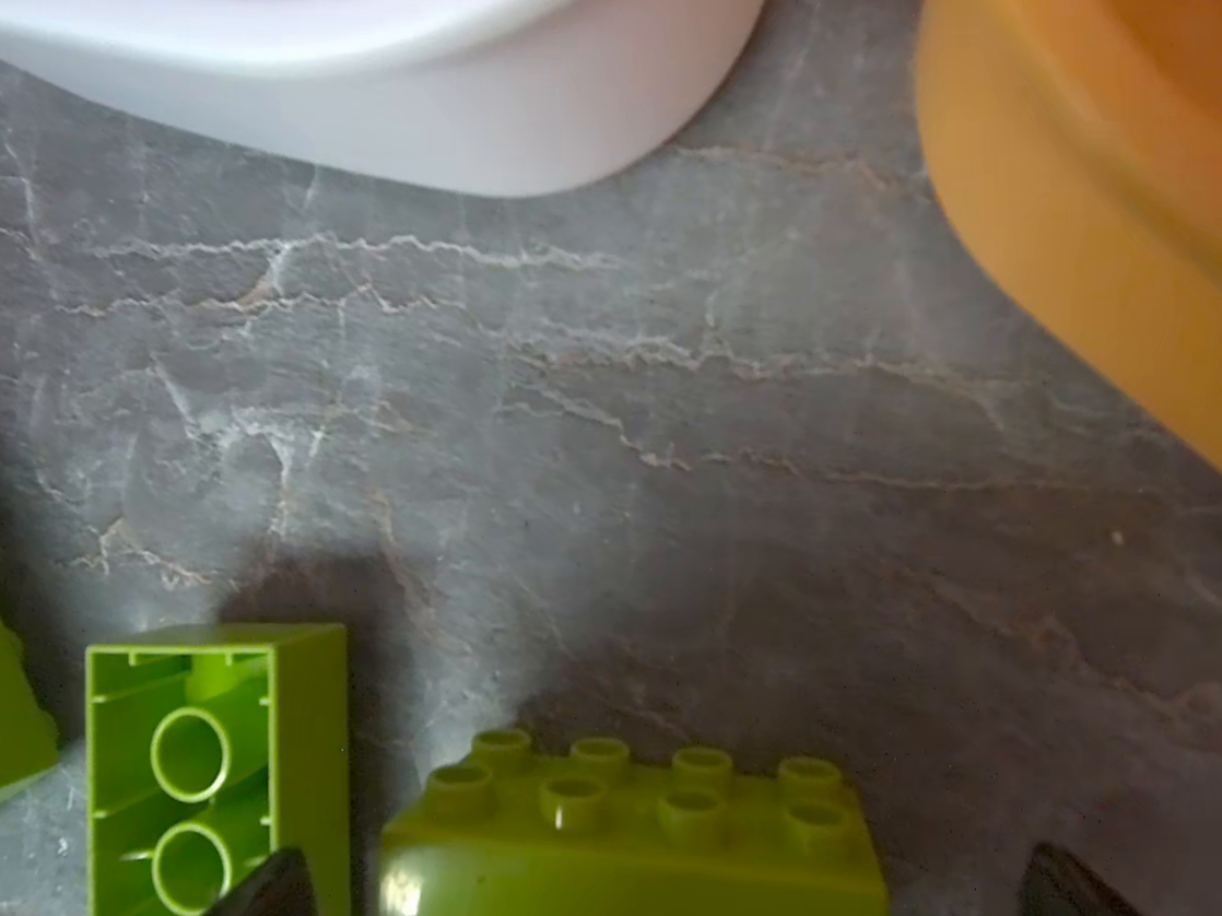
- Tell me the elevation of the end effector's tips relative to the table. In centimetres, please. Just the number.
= 2.7
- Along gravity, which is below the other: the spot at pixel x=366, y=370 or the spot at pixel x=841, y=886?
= spot at pixel x=366, y=370
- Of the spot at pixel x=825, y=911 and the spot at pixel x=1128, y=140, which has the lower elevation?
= spot at pixel x=825, y=911
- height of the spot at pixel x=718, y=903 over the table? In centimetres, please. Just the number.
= 3.1
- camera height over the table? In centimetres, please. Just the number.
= 12.1
